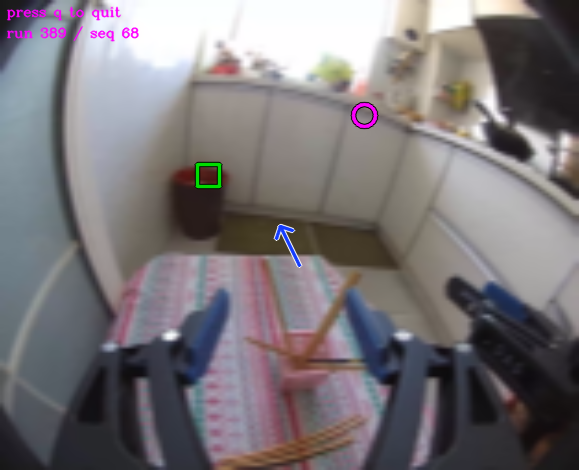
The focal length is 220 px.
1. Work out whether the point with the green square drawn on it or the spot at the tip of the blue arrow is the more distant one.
spot at the tip of the blue arrow
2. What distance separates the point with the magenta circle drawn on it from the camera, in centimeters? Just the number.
100.9
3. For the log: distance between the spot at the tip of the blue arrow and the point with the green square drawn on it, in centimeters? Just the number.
49.4
